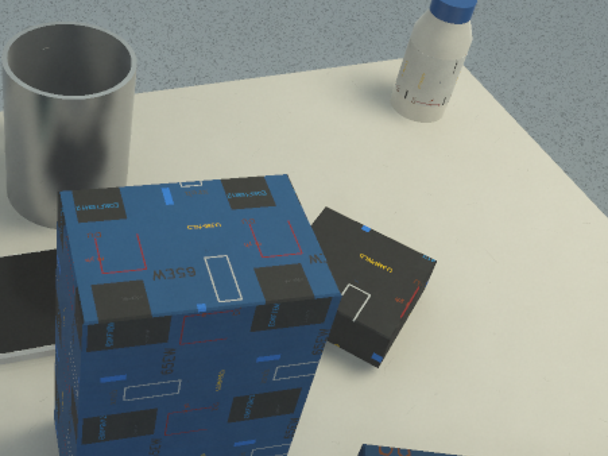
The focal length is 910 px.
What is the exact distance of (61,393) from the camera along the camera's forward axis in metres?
0.400

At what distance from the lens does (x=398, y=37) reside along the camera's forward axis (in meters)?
2.505

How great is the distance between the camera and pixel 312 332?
1.136 ft

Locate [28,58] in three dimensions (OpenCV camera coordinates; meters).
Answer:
(-0.164, -0.101, 0.526)

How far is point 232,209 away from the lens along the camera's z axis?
1.162 feet

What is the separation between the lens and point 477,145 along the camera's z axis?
687 mm

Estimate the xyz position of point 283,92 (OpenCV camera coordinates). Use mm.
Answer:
(-15, -103, 689)

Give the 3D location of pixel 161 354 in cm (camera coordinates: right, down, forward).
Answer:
(-5.2, 4.6, 32.7)

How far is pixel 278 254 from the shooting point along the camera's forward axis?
0.342 m

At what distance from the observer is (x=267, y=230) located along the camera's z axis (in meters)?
0.350

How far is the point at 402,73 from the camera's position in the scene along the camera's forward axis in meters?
0.681

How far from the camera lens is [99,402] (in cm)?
33.6
